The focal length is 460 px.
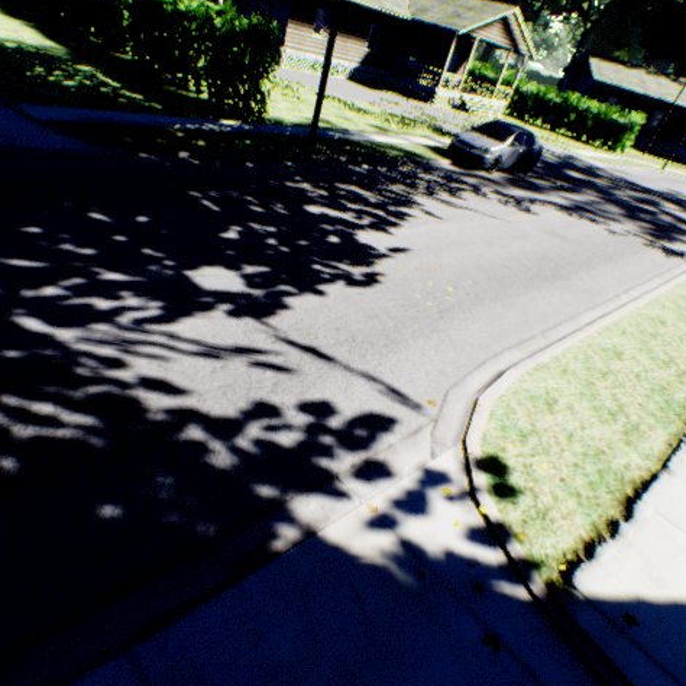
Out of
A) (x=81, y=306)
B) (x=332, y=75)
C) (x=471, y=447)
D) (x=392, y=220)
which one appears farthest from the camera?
(x=332, y=75)

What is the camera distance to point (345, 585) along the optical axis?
3427 mm

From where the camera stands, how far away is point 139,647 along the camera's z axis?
2.74 meters

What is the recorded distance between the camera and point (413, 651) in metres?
3.14

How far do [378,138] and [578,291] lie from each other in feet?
37.5

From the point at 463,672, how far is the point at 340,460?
6.47 feet

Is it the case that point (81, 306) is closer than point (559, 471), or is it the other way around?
point (559, 471)

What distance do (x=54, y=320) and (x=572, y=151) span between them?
116 feet

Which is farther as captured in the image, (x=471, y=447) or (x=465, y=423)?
(x=465, y=423)

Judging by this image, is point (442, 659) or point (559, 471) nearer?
point (442, 659)

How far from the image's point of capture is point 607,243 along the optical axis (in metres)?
14.4

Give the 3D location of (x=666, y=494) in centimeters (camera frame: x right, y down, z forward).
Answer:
(361, 171, 523)

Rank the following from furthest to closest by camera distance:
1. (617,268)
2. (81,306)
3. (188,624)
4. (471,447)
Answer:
(617,268)
(81,306)
(471,447)
(188,624)

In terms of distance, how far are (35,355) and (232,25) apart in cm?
1342

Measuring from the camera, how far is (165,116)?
43.6ft

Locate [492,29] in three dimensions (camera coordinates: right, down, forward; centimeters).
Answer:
(1050, -2204, 3472)

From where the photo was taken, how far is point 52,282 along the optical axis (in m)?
5.66

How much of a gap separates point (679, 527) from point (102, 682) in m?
5.42

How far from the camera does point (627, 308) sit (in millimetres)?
9873

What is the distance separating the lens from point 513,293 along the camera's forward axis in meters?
9.30

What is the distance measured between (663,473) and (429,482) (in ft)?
10.2

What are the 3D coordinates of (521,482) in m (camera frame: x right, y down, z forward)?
(1.84, 1.45, 4.77)

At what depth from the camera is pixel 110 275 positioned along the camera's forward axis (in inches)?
241
